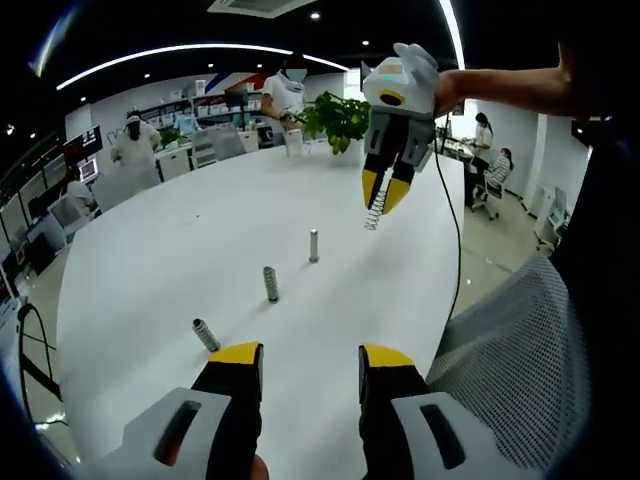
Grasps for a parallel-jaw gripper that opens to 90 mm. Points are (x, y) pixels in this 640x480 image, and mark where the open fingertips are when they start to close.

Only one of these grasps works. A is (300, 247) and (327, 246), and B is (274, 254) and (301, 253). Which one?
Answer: A

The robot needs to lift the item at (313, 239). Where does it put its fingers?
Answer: [[304, 252], [322, 242]]

